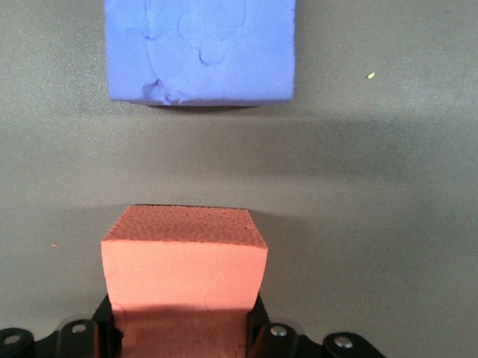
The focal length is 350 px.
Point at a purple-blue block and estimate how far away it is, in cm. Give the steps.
Pixel: (200, 31)
Edges: (105, 32), (294, 32)
Size in the image = 294 - 105 = 189 px
True size ≈ 6.0 cm
Depth = focal length · true size / size in the image = 350 · 6.0 / 189 = 11.1 cm
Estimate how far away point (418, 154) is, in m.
0.173
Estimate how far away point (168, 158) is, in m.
0.176
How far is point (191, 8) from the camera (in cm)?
10.9
